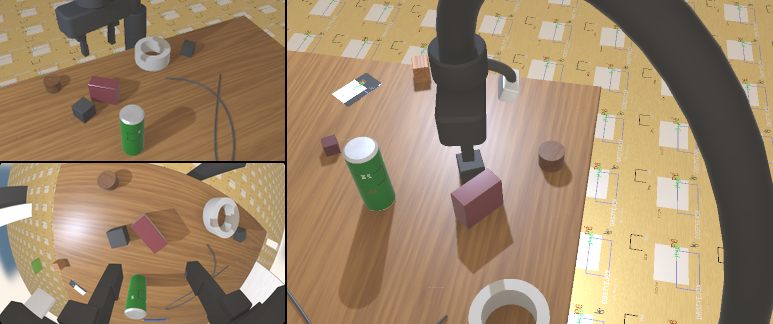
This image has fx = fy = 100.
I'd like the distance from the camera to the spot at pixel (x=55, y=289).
153.8cm.
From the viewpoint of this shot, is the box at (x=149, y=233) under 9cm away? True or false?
False.
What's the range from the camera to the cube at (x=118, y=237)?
22.5cm.
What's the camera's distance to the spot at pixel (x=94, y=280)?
33.0cm.
